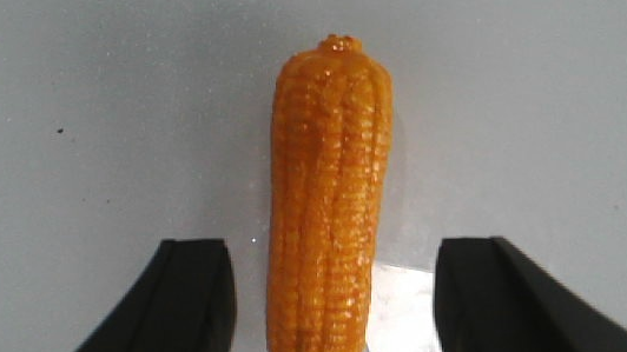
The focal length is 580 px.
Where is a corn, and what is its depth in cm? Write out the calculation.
Position in the image: (332, 94)
Opposite edges: (271, 220), (376, 225)
Span in pixels = √((376 - 271)² + (225 - 220)²) = 105 px
Real span ≈ 3.7 cm
Depth = focal length × real span / span in pixels = 580 × 3.7 / 105 = 20.4 cm
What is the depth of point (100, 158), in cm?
23.8
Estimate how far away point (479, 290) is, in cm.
9.9
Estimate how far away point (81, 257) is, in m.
0.240
